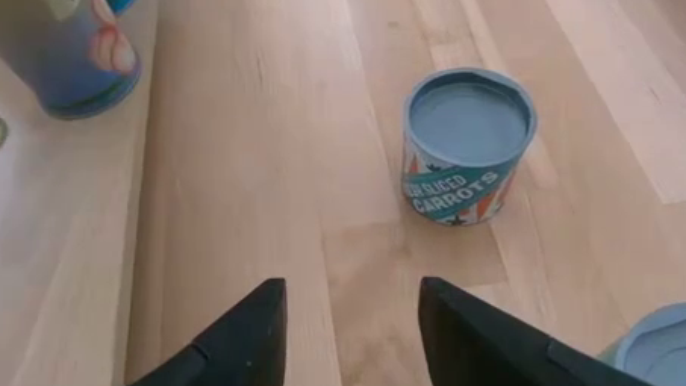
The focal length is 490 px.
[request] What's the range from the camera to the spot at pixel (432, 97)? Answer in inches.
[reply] 10.5 in, roughly.
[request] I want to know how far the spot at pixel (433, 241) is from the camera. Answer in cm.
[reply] That's 27.8 cm.
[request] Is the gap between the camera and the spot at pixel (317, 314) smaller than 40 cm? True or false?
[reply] True.
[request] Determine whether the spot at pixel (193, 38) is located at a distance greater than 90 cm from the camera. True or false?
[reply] False.
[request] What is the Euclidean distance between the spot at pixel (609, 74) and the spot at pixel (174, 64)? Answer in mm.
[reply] Approximately 309 mm.
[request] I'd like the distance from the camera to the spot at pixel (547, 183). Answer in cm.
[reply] I'd estimate 29.3 cm.
